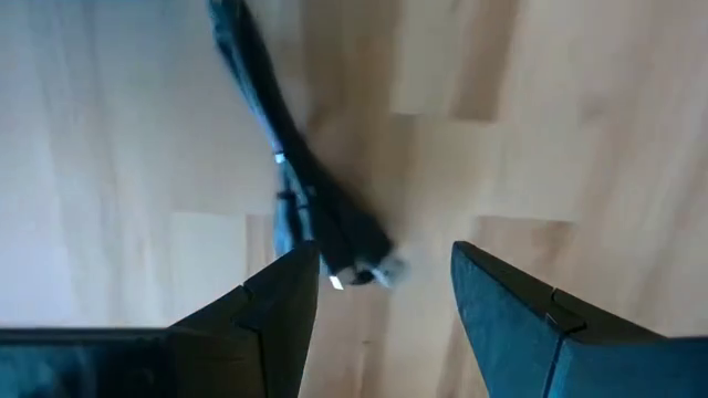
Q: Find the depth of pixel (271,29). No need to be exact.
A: 133 millimetres
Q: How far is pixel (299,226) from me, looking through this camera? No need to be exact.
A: 153 millimetres
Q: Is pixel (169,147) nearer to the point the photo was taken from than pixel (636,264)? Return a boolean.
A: True
